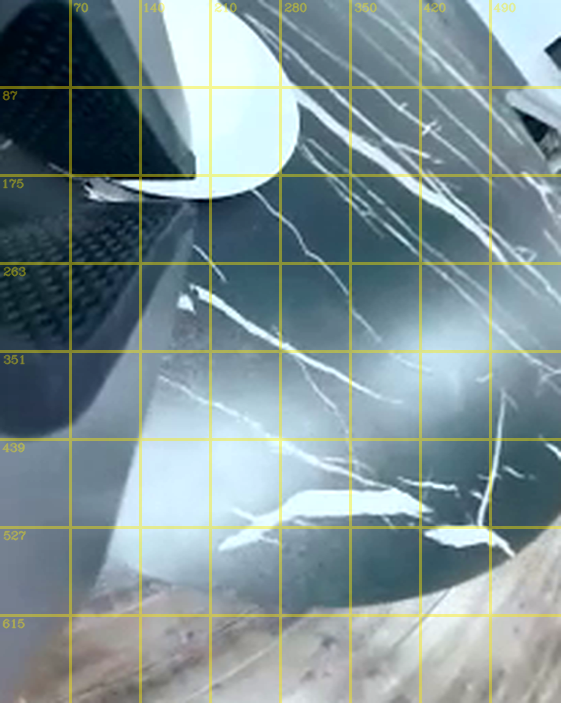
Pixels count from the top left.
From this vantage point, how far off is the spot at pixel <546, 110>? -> about 27.8 inches
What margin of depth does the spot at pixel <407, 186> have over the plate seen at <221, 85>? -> about 2.9 inches
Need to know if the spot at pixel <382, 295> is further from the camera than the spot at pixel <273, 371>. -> yep
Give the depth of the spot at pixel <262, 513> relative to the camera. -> about 6.0 inches
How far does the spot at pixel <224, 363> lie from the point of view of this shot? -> about 6.3 inches
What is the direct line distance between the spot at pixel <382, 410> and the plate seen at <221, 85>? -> about 7.0 inches
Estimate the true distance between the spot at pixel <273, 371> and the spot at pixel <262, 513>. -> about 2.0 inches
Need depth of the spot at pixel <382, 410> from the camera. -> about 7.5 inches
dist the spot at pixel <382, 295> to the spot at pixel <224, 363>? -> about 3.8 inches
